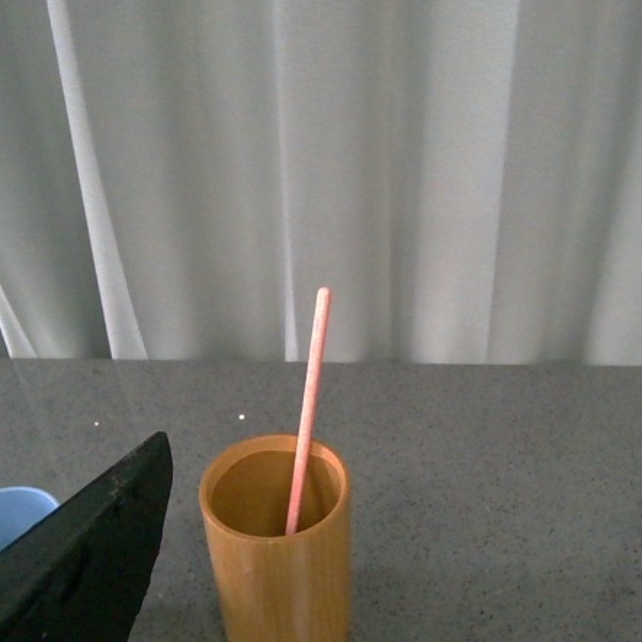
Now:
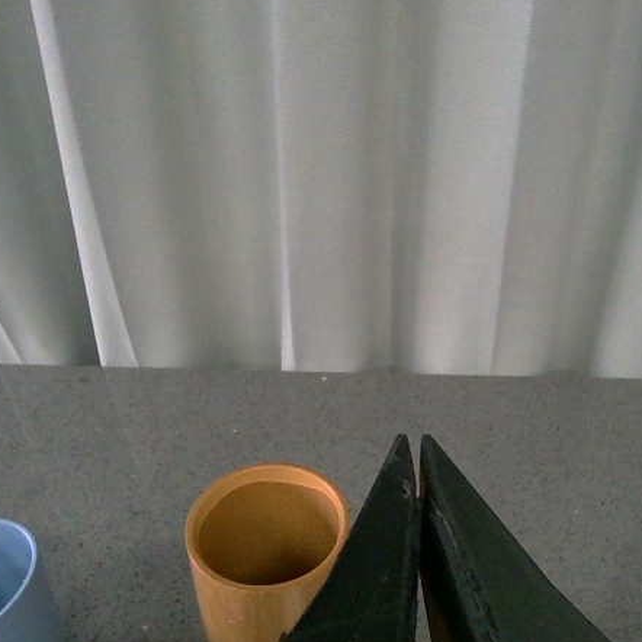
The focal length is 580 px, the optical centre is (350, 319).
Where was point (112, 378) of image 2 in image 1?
[123, 369]
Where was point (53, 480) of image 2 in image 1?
[69, 463]
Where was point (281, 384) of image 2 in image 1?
[285, 373]
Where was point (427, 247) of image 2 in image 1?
[424, 241]
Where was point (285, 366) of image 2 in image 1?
[289, 357]
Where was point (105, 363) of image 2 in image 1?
[116, 356]
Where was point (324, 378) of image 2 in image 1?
[326, 368]
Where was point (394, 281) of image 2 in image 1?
[392, 274]
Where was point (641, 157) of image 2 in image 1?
[625, 152]
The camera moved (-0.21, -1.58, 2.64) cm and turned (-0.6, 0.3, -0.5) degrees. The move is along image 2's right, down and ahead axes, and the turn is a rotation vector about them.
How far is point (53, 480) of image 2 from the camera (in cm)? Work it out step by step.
Match in image 1: (69, 463)
Lens distortion: small
Without the rotation = (69, 463) rotated by (0.6, -0.3, 0.5) degrees = (65, 454)
Disparity in y = 454 - 480 = -26 px
Pixels from centre = 454 - 319 = 135 px
Depth = (focal length × move down - pixels from centre × move ahead) / disparity = (580 × (-1.58) - 135 × 2.64) / (-26) = (-916.4 - 356.4) / (-26) = -1272.8 / (-26) = 49.0 cm
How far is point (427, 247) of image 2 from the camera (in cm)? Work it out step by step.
Match in image 1: (424, 241)
Lens distortion: small
Without the rotation = (424, 241) rotated by (0.6, -0.3, 0.5) degrees = (422, 235)
Disparity in y = 235 - 247 = -12 px
Pixels from centre = 235 - 319 = -84 px
Depth = (focal length × move down - pixels from centre × move ahead) / disparity = (580 × (-1.58) - (-84) × 2.64) / (-12) = (-916.4 - (-221.76)) / (-12) = -694.64 / (-12) = 57.9 cm
